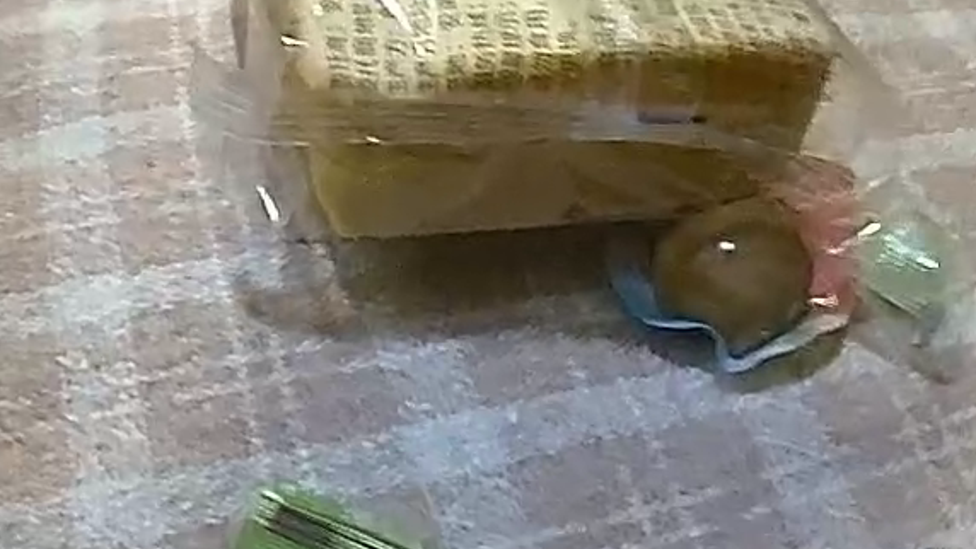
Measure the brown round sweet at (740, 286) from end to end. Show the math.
Actual size ≈ 2.2 cm
Edges: (700, 213), (768, 337)
Apparent size = sqrt((768 - 700)^2 + (337 - 213)^2) = 141 px
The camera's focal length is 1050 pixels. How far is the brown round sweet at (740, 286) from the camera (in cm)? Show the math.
Distance = focal length * actual size / apparent size = 1050 * 2.2 / 141 = 16.4 cm
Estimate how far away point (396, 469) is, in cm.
14.8
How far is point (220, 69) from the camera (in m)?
0.200
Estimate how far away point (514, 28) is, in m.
0.136
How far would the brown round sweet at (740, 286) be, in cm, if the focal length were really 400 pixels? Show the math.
Distance = focal length * actual size / apparent size = 400 * 2.2 / 141 = 6.2 cm
